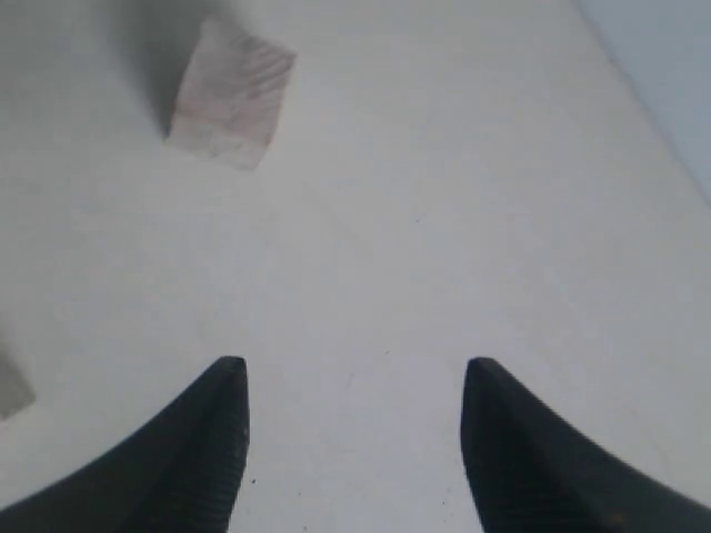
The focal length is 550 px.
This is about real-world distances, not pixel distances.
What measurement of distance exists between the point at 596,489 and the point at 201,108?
0.184 metres

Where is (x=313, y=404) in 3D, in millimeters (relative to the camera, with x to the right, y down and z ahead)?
(-19, 74, 255)

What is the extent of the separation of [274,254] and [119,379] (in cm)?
8.2

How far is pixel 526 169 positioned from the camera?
1.021 ft

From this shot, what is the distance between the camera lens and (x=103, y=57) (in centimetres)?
23.0

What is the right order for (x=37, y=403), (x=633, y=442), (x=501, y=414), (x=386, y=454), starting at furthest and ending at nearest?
(x=633, y=442)
(x=386, y=454)
(x=37, y=403)
(x=501, y=414)

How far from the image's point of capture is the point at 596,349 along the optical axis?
0.319m

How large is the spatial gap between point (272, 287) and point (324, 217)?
4.2cm

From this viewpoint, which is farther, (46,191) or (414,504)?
(414,504)

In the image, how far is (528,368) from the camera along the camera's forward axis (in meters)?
0.301

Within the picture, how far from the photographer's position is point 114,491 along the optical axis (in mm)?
69

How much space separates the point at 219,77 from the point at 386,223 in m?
0.108

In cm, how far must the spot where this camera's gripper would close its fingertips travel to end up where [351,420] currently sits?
15.0

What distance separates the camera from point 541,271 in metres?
0.310

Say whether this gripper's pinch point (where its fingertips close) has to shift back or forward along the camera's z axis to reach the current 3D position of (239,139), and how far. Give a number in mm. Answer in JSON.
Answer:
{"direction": "forward", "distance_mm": 98}

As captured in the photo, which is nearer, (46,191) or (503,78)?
(46,191)

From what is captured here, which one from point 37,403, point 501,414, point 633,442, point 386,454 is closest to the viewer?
point 501,414

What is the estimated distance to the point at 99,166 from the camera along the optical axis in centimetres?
22.5

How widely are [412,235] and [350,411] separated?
92mm

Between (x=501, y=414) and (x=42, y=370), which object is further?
(x=42, y=370)

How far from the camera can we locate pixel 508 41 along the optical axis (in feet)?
1.020

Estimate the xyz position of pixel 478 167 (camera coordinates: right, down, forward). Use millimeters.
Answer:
(68, -42, 299)

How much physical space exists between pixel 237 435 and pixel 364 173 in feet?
0.600

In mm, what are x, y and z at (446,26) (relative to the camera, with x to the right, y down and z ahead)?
(49, -117, 295)

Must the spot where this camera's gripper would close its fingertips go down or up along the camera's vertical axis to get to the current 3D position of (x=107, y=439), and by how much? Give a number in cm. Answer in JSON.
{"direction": "down", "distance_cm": 4.6}

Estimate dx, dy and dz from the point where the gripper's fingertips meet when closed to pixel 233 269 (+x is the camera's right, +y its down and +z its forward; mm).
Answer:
(-53, -21, 123)

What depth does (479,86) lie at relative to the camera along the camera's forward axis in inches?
11.88
